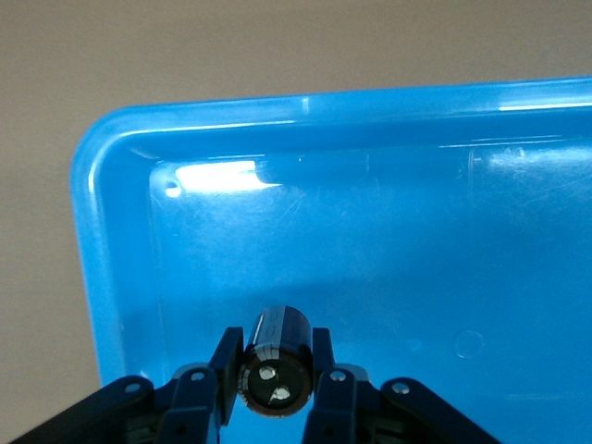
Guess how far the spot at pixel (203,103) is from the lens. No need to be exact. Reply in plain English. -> The depth is 151 mm.
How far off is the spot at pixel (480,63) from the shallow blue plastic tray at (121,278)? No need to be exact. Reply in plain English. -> They're about 206 mm apart.
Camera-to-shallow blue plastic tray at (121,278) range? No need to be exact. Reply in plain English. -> About 177 mm from the camera.
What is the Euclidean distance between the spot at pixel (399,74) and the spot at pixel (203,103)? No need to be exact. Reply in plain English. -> 96 mm
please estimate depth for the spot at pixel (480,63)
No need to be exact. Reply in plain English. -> I'd estimate 173 mm.
